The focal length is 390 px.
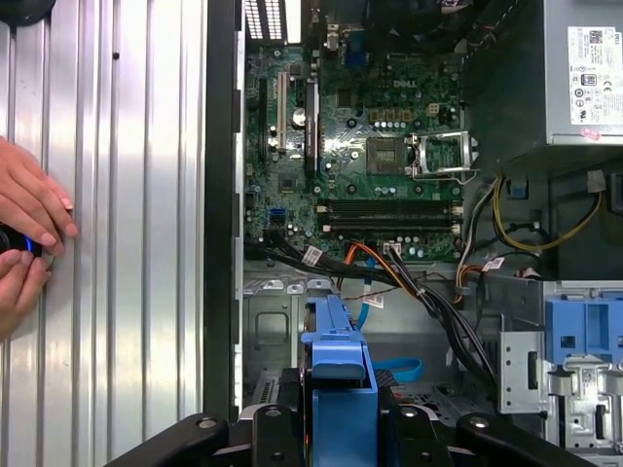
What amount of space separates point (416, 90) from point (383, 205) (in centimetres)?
13.9

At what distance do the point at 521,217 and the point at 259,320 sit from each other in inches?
12.86

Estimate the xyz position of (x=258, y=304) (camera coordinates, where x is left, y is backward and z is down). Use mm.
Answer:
(59, -441, 74)

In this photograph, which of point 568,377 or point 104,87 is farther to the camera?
point 104,87

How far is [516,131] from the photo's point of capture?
339 millimetres

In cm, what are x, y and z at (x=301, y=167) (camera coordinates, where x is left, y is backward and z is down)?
(1.0, -43.4, -8.0)

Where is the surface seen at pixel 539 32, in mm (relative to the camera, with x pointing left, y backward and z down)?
(-184, -305, -166)

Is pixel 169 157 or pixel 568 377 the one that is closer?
pixel 568 377

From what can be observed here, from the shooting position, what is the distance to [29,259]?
1.340ft

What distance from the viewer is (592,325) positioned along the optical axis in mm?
283

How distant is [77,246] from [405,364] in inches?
15.86

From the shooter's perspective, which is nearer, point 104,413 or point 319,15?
point 319,15

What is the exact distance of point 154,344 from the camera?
1.450ft

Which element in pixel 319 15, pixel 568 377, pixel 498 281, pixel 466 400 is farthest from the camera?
pixel 466 400

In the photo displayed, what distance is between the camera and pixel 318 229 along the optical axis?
0.43 meters

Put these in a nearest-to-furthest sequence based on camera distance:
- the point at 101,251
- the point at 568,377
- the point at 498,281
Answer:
1. the point at 568,377
2. the point at 498,281
3. the point at 101,251

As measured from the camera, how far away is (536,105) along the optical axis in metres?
0.31

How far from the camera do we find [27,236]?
0.40 m

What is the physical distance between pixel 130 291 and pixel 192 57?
0.933ft

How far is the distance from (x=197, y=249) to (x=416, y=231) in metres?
0.25

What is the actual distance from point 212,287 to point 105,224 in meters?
0.25

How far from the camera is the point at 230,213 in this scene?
0.27 metres

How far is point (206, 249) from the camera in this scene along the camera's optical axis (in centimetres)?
27.1
